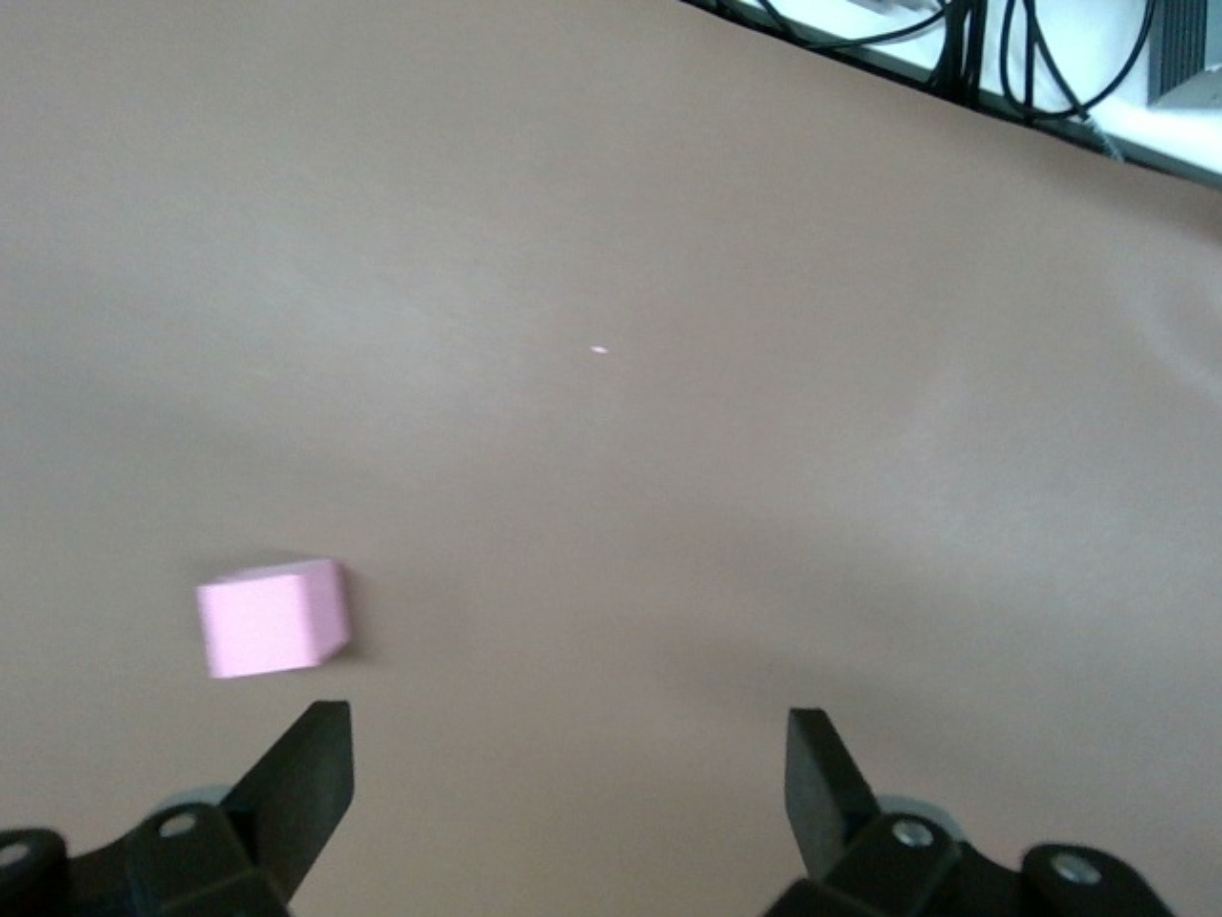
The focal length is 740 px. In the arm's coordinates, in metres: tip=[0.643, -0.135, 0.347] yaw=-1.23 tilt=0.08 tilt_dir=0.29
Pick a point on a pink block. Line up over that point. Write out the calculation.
Pink block: at (273, 619)
Going straight down, the gripper lands at: (601, 552)
Gap right in the picture ≈ -0.204 m
Gap up in the picture ≈ -0.032 m
Picture right, in the arm's axes = (cos(yaw), sin(yaw)) = (cos(-1.23), sin(-1.23)) = (0.334, -0.942)
Picture up, in the arm's axes = (-sin(yaw), cos(yaw)) = (0.942, 0.334)
Move = gap right × picture right + gap up × picture up = -0.204 × (0.334, -0.942) + (-0.032) × (0.942, 0.334) = (-0.098, 0.181) m
Target = tip + move = (0.643, -0.135) + (-0.098, 0.181) = (0.545, 0.046) m
Length of the move = √((-0.098)² + 0.181²) = 0.206 m
Lined up already (within 0.02 m)? 0.206 ≥ 0.02, so no
